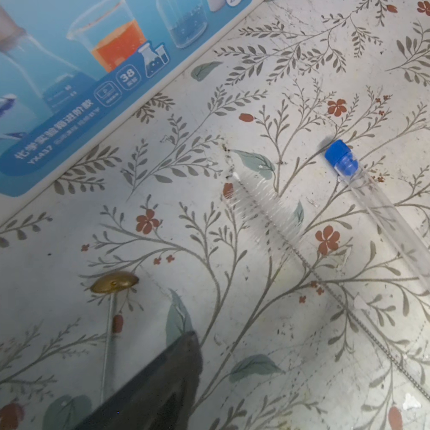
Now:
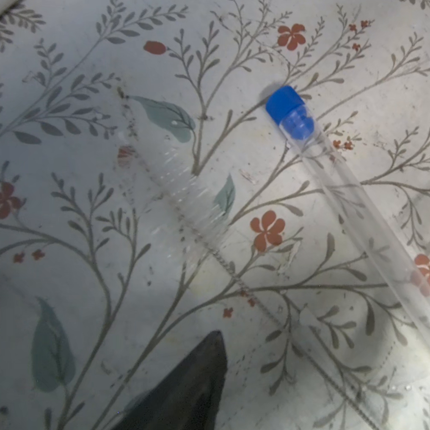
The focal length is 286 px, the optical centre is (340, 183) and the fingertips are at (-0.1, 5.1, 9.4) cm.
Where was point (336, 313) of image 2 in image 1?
[380, 300]
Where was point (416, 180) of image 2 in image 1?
out of view
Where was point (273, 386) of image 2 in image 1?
[338, 354]
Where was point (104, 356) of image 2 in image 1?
[216, 332]
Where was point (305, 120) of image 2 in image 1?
[353, 162]
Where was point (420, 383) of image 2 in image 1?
out of view
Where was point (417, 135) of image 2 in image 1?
[429, 171]
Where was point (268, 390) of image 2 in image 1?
[334, 358]
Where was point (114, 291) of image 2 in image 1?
[222, 284]
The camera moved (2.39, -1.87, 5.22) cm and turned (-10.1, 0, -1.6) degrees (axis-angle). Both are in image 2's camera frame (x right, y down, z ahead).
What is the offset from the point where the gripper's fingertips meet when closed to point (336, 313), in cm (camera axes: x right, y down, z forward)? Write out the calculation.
In image 1: (380, 300)
Lens distortion: small
Without the rotation = (380, 300) rotated by (10.1, 0, 1.6) degrees = (375, 246)
Disparity in y = 246 - 313 = -67 px
Pixels from centre = 246 - 183 = 63 px
Depth = (focal length · move down - pixels from centre · move ahead) / disparity = (286 · (-1.87) - 63 · 5.22) / (-67) = (-534.82 - 328.86) / (-67) = -863.68 / (-67) = 12.9 cm
Right of the camera ≈ -0.2 cm
Down from the camera ≈ 5.5 cm
Offset = (right, down, depth) - fingertips = (-0.2, 5.5, 12.9) - (-0.1, 5.1, 9.4) = (-0.1, 0.4, 3.5) cm
Between the fingers? no
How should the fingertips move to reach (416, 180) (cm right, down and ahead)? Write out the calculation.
In image 1: out of view, so can't triangulate
Depth ≈ 13.8 cm
Right of the camera = (x - centre x) · depth / focal length = (416 - 340) · 13.8 / 286 = 3.7 cm
Down from the camera = (y - centre y) · depth / focal length = (180 - 183) · 13.8 / 286 = -0.1 cm
Offset = (right, down, depth) - fingertips = (3.7, -0.1, 13.8) - (-0.1, 5.1, 9.4) = (3.8, -5.2, 4.4) cm
Between the fingers? no
